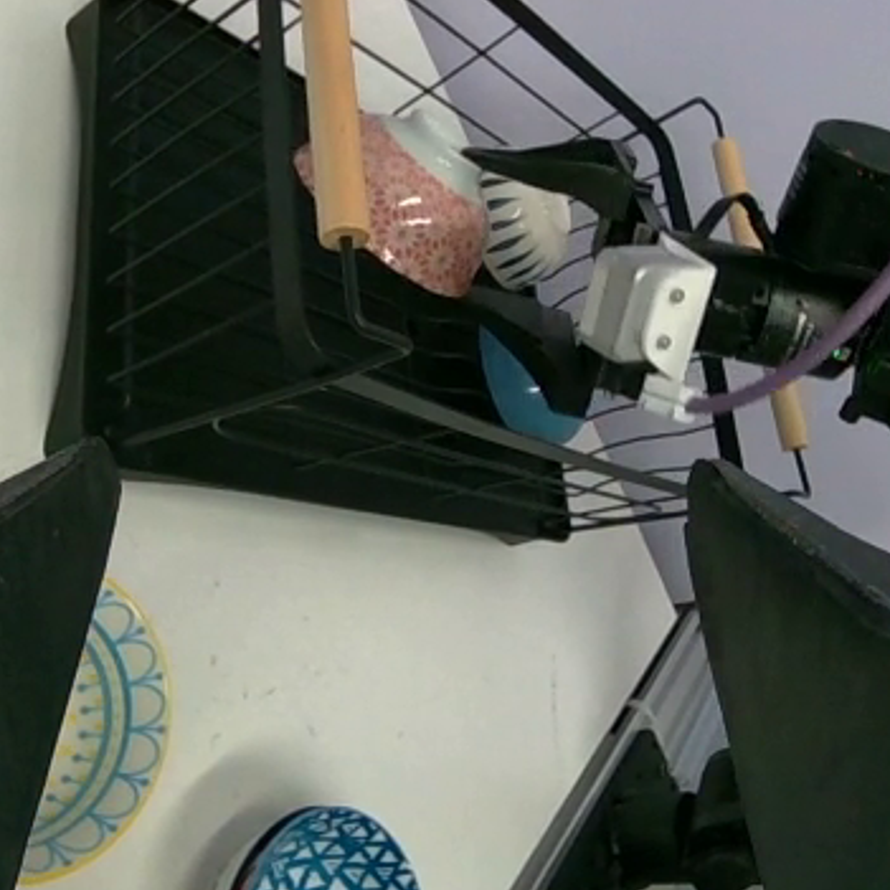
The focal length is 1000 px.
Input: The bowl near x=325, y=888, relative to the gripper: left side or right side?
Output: Left
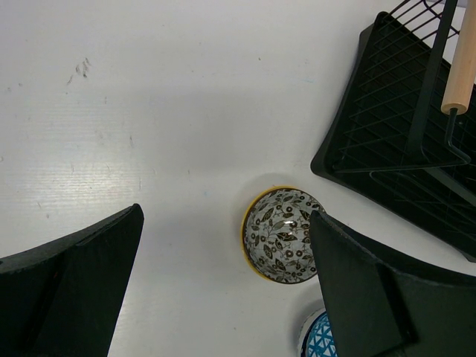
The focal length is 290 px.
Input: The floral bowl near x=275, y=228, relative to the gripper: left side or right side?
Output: Right
